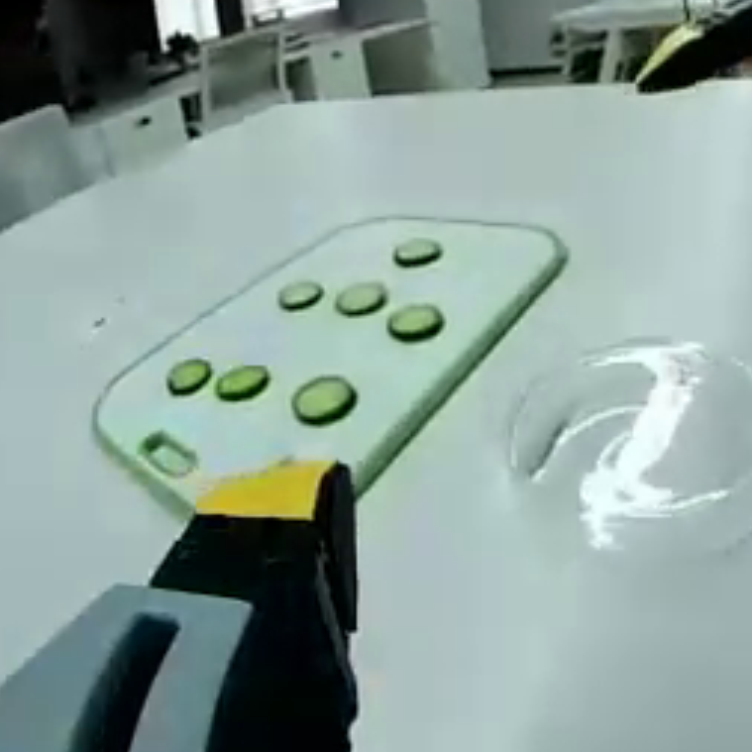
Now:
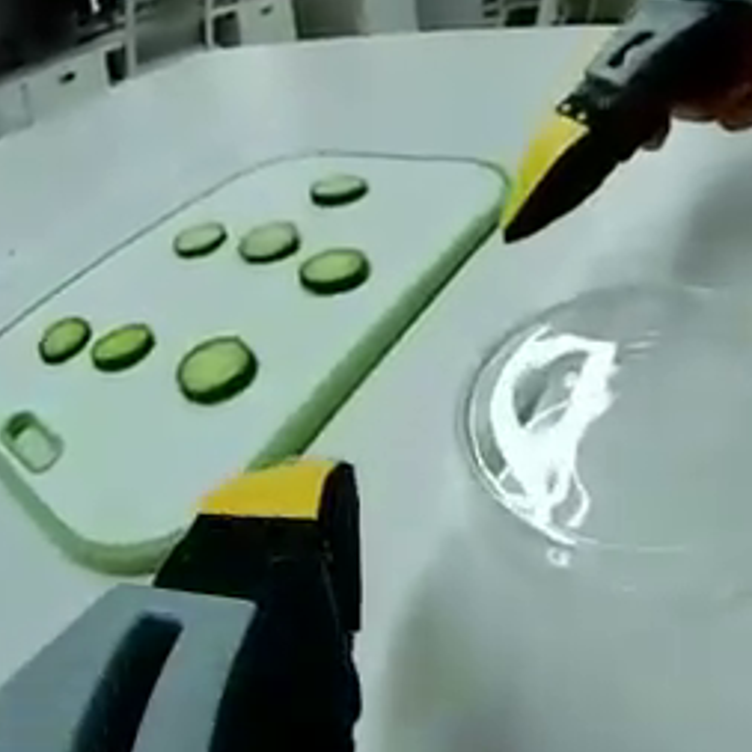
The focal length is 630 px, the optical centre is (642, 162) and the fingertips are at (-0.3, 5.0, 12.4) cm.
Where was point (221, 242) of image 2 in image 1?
[319, 298]
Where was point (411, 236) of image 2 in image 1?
[479, 294]
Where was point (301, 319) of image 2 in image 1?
[390, 362]
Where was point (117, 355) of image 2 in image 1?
[238, 389]
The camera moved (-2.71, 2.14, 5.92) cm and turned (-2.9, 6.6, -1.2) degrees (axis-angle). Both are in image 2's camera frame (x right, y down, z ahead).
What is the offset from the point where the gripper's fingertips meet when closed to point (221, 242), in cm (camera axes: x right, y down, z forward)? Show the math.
Match in image 1: (319, 298)
Lens distortion: too large to triangulate
Depth by eye ≈ 26.0 cm
Right of the camera ≈ -20.9 cm
Down from the camera ≈ 4.0 cm
Offset = (right, down, depth) - fingertips = (-20.9, 4.0, 26.0) - (-0.3, 5.0, 12.4) = (-20.6, -1.0, 13.6) cm
Between the fingers? no
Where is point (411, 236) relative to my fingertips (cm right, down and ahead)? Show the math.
Match in image 1: (479, 294)
Lens distortion: too large to triangulate
Depth by eye ≈ 26.9 cm
Right of the camera ≈ -10.4 cm
Down from the camera ≈ 3.3 cm
Offset = (right, down, depth) - fingertips = (-10.4, 3.3, 26.9) - (-0.3, 5.0, 12.4) = (-10.1, -1.7, 14.5) cm
Between the fingers? no
